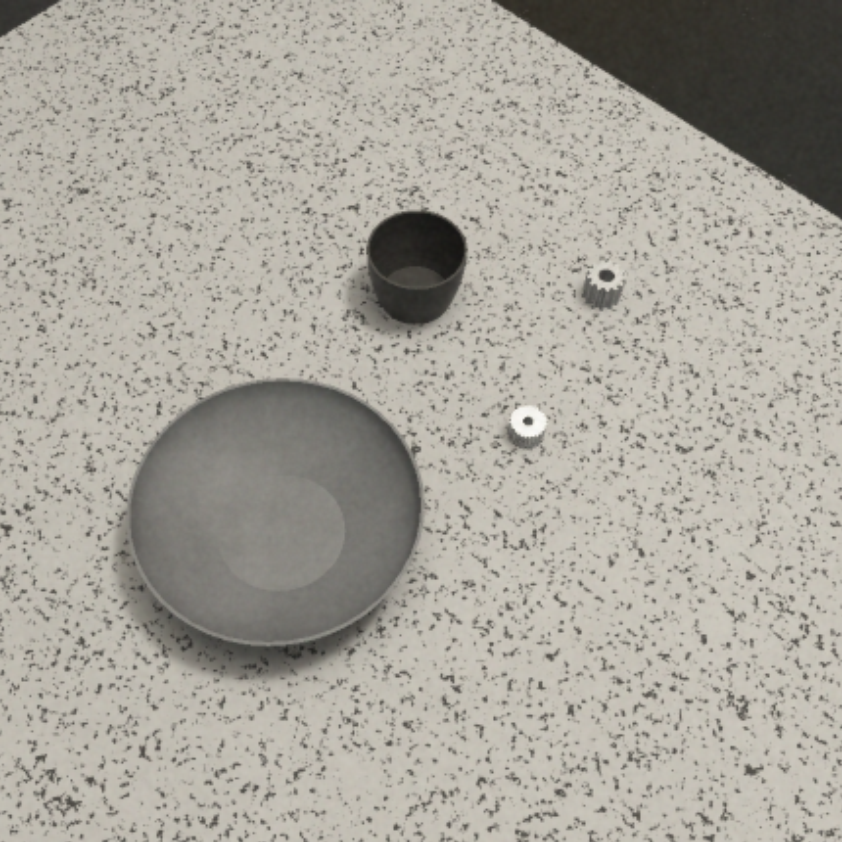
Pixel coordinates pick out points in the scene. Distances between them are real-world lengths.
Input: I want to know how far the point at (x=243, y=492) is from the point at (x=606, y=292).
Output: 296 millimetres
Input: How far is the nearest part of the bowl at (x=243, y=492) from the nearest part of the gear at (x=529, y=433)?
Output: 82 millimetres
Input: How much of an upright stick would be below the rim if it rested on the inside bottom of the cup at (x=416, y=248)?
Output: 51 millimetres
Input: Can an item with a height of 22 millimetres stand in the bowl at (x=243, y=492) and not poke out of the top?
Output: Yes
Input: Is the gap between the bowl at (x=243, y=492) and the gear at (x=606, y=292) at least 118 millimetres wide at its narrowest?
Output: Yes
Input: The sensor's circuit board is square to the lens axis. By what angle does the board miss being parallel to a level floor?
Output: 31 deg
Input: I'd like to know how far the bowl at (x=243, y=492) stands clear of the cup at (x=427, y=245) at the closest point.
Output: 88 millimetres
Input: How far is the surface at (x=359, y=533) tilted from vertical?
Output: 63 deg
